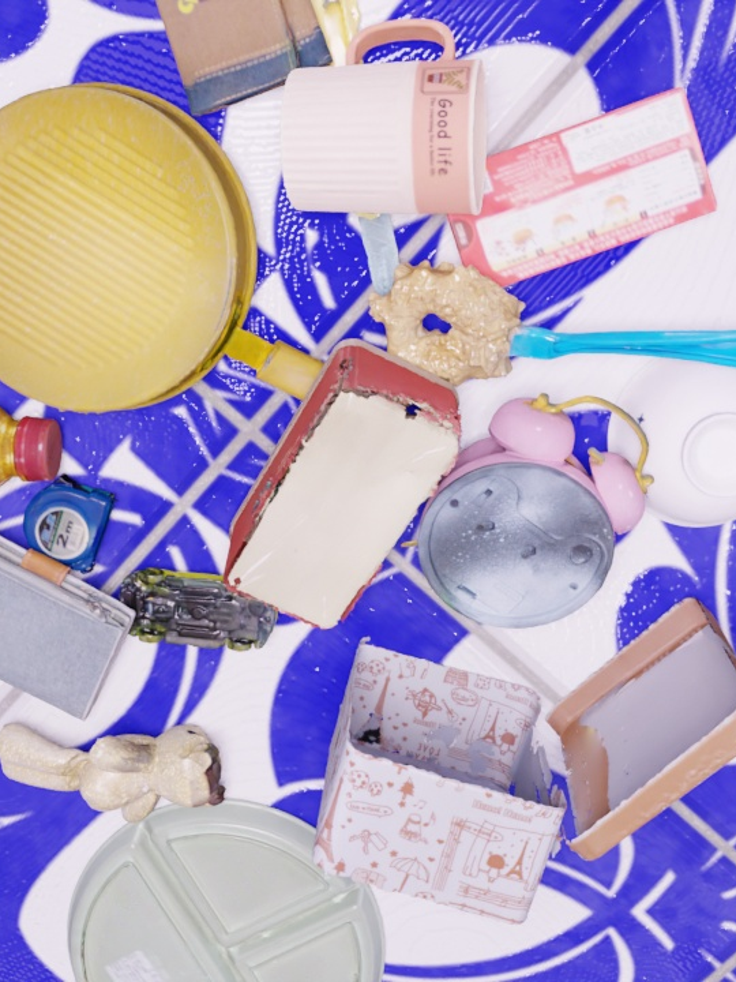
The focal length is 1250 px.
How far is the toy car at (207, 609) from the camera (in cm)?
81.7
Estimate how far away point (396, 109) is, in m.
0.664
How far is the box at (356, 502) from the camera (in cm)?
74.6
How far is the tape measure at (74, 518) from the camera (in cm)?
81.3
